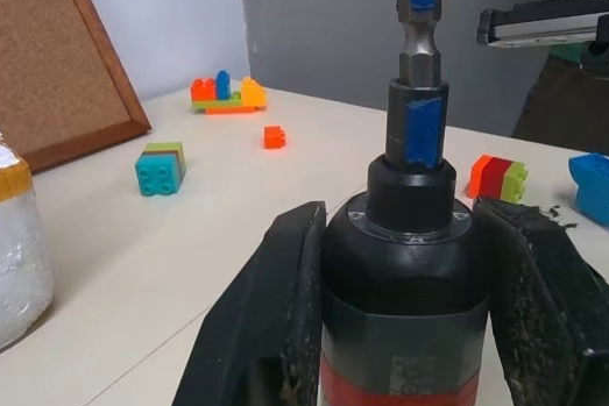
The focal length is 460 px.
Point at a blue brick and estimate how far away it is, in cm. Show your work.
Location: (158, 173)
Edge pixels: (157, 155), (159, 193)
Size in the image = √((159 - 157)² + (193 - 155)²) = 38 px
Actual size ≈ 3.5 cm
Distance from the camera = focal length × actual size / size in the image = 460 × 3.5 / 38 = 42.4 cm
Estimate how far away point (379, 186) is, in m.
0.083
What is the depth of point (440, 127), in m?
0.080
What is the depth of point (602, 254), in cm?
32.9
